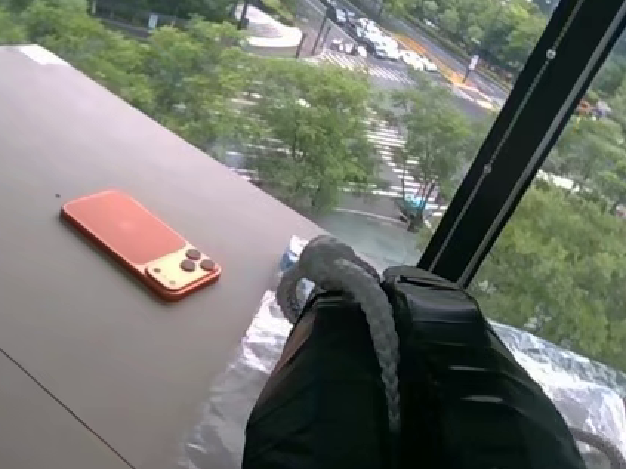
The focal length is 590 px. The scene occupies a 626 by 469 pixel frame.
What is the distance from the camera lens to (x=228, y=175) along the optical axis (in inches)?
29.31

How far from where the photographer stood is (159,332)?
0.46m

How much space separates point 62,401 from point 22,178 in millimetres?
284

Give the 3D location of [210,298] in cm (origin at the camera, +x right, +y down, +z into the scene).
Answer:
(-9.3, 5.6, 52.5)

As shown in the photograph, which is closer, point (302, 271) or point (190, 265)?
point (302, 271)

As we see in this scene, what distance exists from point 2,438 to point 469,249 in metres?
0.57

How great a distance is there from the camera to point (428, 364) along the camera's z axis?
0.215 ft

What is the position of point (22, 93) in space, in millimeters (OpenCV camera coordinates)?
(-361, -175, 717)

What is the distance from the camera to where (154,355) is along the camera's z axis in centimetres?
43.8

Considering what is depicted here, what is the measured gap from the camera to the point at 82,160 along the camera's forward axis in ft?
2.11

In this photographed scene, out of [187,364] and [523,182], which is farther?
[523,182]

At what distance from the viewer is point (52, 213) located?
54.0 centimetres

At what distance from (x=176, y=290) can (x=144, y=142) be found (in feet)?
0.99

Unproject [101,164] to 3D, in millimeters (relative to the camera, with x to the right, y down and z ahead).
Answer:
(-239, -79, 652)

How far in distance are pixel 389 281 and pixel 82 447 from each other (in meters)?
0.33

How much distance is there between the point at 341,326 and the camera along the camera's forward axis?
7.4cm

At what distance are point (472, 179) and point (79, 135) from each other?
0.48 m

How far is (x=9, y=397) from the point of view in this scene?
361 mm

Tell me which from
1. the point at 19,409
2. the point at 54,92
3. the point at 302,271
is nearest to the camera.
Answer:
the point at 302,271

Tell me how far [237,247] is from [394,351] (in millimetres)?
547

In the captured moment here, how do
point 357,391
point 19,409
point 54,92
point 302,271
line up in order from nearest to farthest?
point 357,391
point 302,271
point 19,409
point 54,92

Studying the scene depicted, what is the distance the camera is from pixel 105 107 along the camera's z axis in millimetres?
773

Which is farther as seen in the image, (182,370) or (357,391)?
(182,370)
